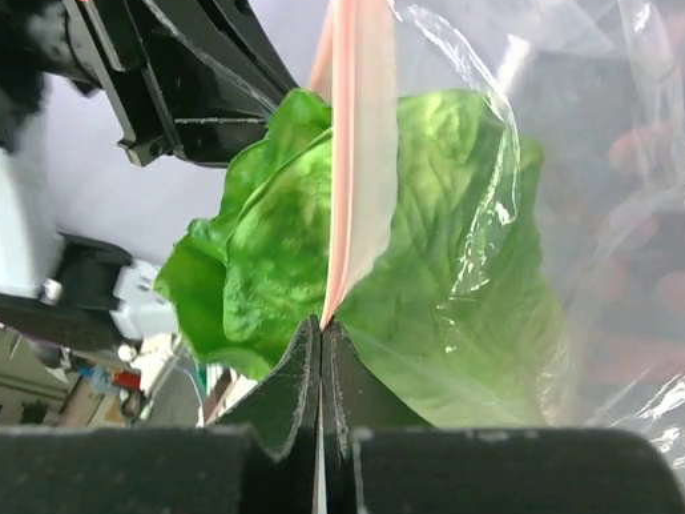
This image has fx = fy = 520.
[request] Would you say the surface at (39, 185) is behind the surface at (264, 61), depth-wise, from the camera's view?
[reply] Yes
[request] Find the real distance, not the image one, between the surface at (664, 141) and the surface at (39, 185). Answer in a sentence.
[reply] My estimate is 48.8 cm.
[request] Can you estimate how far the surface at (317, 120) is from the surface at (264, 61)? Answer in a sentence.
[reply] I'd say 4.1 cm.
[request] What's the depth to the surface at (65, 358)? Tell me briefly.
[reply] Approximately 71.4 cm.
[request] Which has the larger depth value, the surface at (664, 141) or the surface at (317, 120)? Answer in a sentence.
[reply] My answer is the surface at (664, 141).
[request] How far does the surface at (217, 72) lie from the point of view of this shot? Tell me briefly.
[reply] 22.0 cm, roughly.
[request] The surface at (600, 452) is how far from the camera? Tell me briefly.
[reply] 3.4 cm.
